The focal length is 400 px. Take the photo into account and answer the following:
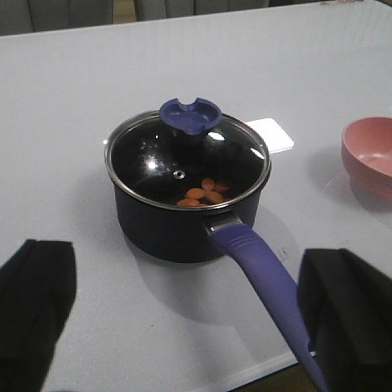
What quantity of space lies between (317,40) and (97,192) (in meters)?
0.64

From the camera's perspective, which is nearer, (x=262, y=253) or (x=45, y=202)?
(x=262, y=253)

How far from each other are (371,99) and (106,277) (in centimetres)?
54.1

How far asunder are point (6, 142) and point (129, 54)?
33.2 centimetres

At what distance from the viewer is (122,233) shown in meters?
0.45

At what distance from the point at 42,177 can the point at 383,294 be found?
489mm

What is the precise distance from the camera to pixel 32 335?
0.08 metres

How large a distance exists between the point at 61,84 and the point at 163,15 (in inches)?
29.34

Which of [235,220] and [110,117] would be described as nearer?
[235,220]

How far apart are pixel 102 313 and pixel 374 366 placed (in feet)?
1.11

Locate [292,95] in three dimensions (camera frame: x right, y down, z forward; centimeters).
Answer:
(16.7, -17.5, 69.3)

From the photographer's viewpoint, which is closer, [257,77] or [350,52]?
[257,77]

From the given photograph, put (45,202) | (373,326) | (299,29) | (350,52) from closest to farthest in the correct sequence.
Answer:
(373,326)
(45,202)
(350,52)
(299,29)

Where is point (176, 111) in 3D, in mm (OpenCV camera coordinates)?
(-19, -83, 387)

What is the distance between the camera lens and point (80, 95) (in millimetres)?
663

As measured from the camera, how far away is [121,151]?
430mm

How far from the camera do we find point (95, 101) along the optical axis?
0.65 metres

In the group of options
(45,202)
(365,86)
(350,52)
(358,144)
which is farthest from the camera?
(350,52)

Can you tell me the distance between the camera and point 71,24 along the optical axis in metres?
1.25

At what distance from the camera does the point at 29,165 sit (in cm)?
52.8

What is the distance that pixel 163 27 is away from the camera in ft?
2.92

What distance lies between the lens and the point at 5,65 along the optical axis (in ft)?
2.39

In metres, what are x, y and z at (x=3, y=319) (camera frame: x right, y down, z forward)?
(-0.037, 0.024, 0.079)
